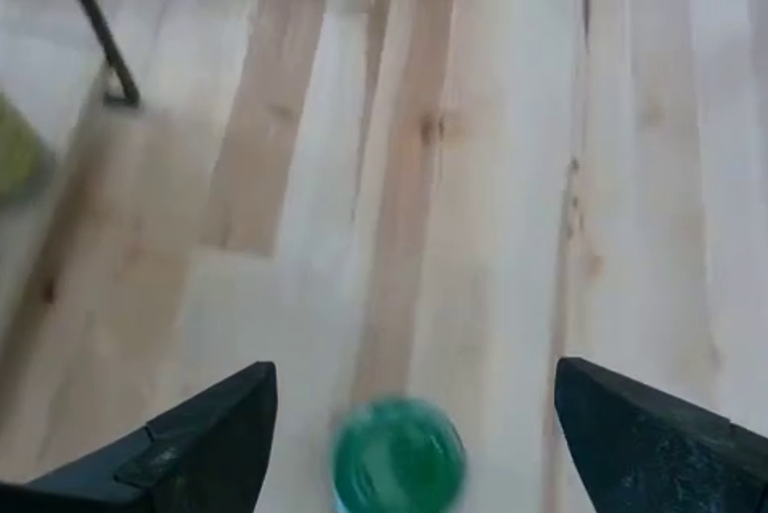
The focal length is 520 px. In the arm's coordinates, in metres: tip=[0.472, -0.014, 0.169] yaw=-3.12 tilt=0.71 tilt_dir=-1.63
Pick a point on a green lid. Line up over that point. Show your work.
Green lid: pixel (397, 467)
Spot straight below the gripper: (384, 419)
Error right in the image ≈ 0.005 m
Error up in the image ≈ -0.014 m
Image right, in the arm's axes = (cos(yaw), sin(yaw)) = (cos(-3.12), sin(-3.12)) = (-1.000, -0.022)
Image up, in the arm's axes = (-sin(yaw), cos(yaw)) = (0.022, -1.000)
Move = error right × image right + error up × image up = 0.005 × (-1.000, -0.022) + (-0.014) × (0.022, -1.000) = (-0.005, 0.014) m
Target = tip + move = (0.472, -0.014) + (-0.005, 0.014) = (0.467, 0.000) m
Distance to move = √((-0.005)² + 0.014²) = 0.015 m
Lined up before the move (within 0.02 m)? 0.015 < 0.02, so yes
